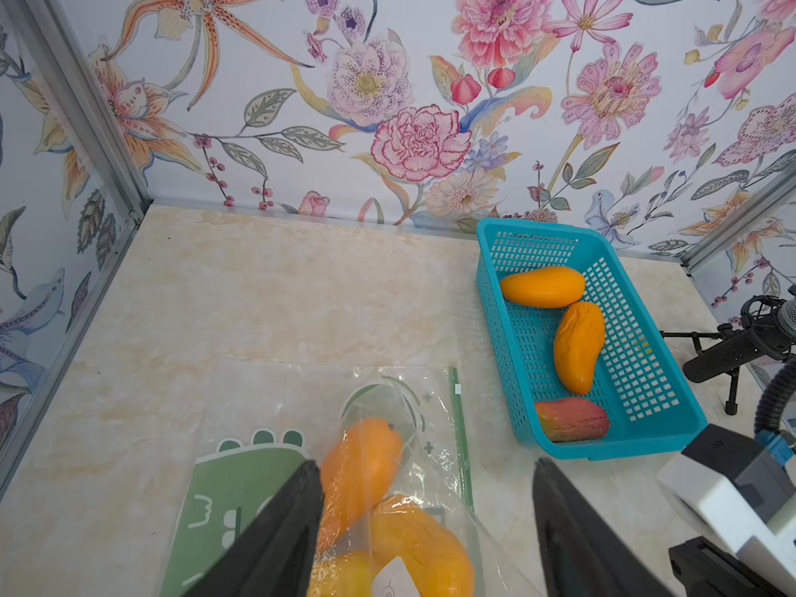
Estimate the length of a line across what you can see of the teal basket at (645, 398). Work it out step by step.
True span ~ 35.1 cm
Edge pixels: (560, 225), (617, 457)
Span in pixels = sqrt((617 - 560)**2 + (457 - 225)**2) = 239 px
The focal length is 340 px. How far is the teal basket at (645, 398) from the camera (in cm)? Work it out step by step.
Distance from the camera = focal length * true span / span in pixels = 340 * 35.1 / 239 = 49.9 cm
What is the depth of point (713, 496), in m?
0.15
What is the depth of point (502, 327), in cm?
44.4
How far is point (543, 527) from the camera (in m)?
0.09
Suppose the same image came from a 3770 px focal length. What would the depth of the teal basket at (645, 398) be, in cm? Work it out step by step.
Distance from the camera = focal length * true span / span in pixels = 3770 * 35.1 / 239 = 553.7 cm
